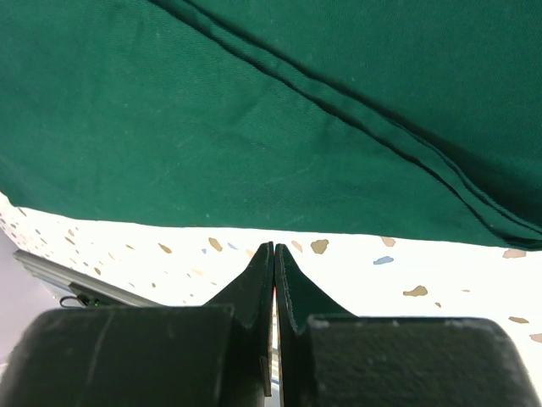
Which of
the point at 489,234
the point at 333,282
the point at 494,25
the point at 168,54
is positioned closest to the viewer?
the point at 494,25

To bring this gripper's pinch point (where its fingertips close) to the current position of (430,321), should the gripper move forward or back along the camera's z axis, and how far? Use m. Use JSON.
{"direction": "back", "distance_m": 0.116}

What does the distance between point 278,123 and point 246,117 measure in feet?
0.069

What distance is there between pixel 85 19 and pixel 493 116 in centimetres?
23.1

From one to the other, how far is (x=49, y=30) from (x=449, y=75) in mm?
250

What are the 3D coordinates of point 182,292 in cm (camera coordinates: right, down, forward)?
(-12.2, 10.7, 42.4)

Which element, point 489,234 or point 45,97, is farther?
point 45,97

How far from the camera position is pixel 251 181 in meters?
0.229

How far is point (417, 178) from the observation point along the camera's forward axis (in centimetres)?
17.1

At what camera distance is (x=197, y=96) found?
0.201 m

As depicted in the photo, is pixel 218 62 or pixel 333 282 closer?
pixel 218 62

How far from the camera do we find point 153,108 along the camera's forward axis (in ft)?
0.740

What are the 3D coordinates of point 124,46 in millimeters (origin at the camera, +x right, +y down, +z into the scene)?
(-94, -100, 202)

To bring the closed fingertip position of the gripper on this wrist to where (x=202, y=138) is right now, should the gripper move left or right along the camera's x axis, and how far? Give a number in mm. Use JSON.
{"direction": "left", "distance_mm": 49}

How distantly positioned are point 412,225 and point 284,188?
0.082 meters

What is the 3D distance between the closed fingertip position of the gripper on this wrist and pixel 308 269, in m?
0.128

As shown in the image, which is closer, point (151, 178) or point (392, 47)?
point (392, 47)

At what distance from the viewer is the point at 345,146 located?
17.8 cm

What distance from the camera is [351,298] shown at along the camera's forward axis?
27.0 centimetres

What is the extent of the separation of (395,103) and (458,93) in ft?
0.086

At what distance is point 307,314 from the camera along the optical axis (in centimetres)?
7.3

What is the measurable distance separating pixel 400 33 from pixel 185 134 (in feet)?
0.488

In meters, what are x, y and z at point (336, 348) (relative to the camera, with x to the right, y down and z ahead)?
(0.006, 0.013, 0.031)

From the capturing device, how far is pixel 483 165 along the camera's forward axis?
0.501 feet

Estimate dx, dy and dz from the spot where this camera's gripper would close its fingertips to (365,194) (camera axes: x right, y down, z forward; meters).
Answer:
(0.052, -0.026, 0.044)

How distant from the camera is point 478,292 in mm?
206

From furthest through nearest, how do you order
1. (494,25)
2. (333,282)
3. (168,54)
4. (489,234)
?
(333,282) > (168,54) > (489,234) > (494,25)
